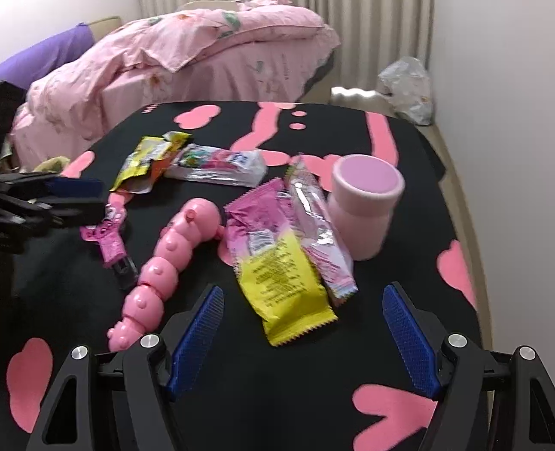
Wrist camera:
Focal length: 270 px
1. Find the distance between the white plastic bag at (410, 90) and the caterpillar toy at (160, 266).
A. 172.9 centimetres
B. 80.4 centimetres
A
2. Estimate depth: the pink bottle at (362, 202).
A. 26.6 centimetres
B. 16.2 centimetres
C. 9.9 centimetres
D. 43.4 centimetres
B
3. What distance is the white plastic bag at (410, 90) from the camera at?
A. 715.7 centimetres
B. 236.2 centimetres
C. 411.2 centimetres
D. 135.7 centimetres
D
4. Along the viewing direction, how far away is the caterpillar toy at (160, 266)?
A. 16.6 centimetres
B. 11.7 centimetres
A
5. Compare the yellow packet at (285, 287) with the point at (231, 228): which one is closer to the camera?
A. the yellow packet at (285, 287)
B. the point at (231, 228)
A
